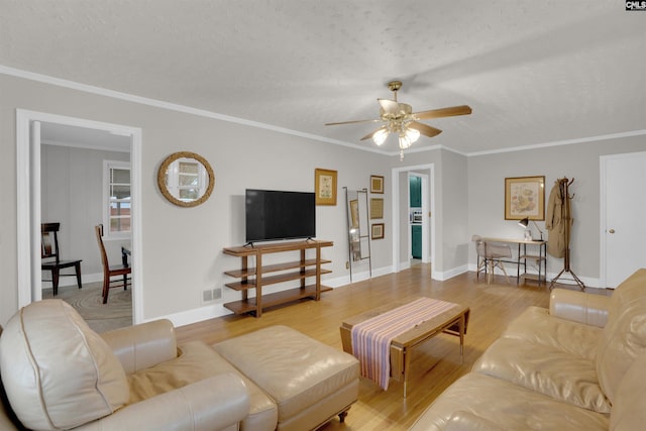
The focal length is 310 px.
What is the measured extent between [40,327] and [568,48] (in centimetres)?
334

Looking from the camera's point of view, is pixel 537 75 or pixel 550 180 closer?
pixel 537 75

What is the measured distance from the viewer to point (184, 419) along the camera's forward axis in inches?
42.2

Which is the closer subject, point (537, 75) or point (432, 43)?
point (432, 43)

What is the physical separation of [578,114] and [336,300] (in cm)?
379

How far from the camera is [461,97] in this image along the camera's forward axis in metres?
3.11

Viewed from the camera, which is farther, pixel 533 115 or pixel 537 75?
pixel 533 115

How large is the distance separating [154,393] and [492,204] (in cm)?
613

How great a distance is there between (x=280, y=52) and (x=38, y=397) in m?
2.27

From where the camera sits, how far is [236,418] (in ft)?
3.92

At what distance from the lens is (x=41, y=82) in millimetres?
2617

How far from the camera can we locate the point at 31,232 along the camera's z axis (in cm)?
263

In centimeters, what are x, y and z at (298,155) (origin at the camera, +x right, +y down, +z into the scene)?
(-36, -87, 448)

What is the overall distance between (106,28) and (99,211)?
453cm

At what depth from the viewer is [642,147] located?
4.46 m

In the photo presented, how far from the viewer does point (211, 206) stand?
3.64 meters

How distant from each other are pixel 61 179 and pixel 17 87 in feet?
10.6

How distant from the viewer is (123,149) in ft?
18.4

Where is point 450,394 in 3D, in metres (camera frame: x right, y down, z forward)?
(0.58, 0.81, 1.40)

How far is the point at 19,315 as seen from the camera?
3.56ft

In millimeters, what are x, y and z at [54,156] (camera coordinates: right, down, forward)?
(-4406, -959, 5047)

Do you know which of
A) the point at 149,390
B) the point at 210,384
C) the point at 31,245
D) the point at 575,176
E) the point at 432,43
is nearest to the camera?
the point at 210,384

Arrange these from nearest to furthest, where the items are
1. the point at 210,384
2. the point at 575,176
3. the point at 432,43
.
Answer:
the point at 210,384 → the point at 432,43 → the point at 575,176
